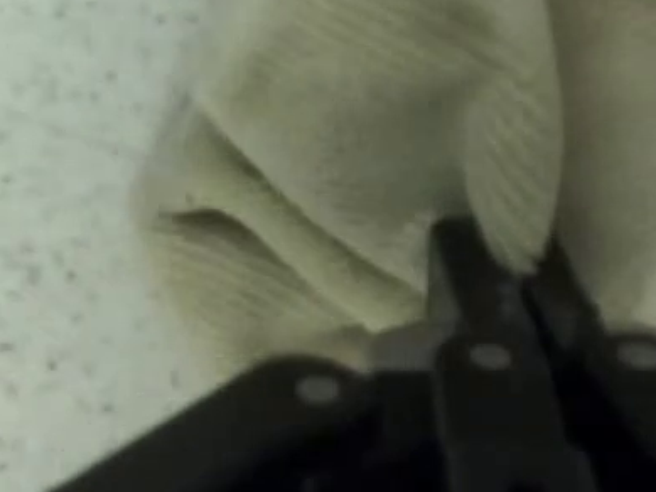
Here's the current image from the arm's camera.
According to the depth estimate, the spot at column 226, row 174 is 18.2 cm from the camera.
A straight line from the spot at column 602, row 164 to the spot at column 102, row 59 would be 7.6 cm long.
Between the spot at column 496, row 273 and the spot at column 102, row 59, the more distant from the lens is the spot at column 102, row 59.
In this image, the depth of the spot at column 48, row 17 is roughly 18.3 cm.
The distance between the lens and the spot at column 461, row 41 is 16.2 cm.
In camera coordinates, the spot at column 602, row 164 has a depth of 16.9 cm.
